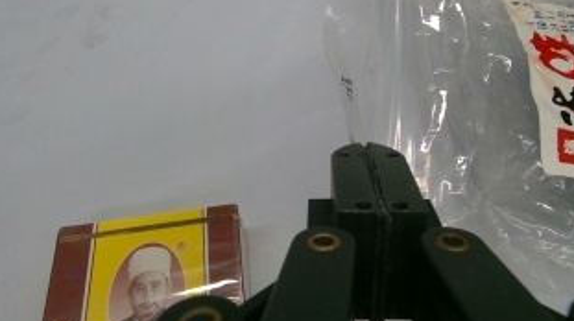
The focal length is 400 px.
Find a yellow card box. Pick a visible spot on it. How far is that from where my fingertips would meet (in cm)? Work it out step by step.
Where the fingertips would meet: at (357, 181), depth ≈ 11.4 cm
Yellow card box: at (137, 262), depth ≈ 12.4 cm
Ahead = object depth - fingertip depth = 12.4 - 11.4 = 1.0 cm
Right of the fingertips ≈ -6.7 cm
Down from the fingertips ≈ 2.6 cm
Distance = √(ahead² + right² + down²) = √(1.0² + (-6.7)² + 2.6²) = 7.3 cm
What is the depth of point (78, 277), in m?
0.12
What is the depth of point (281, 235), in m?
0.16
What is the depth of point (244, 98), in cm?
19.3
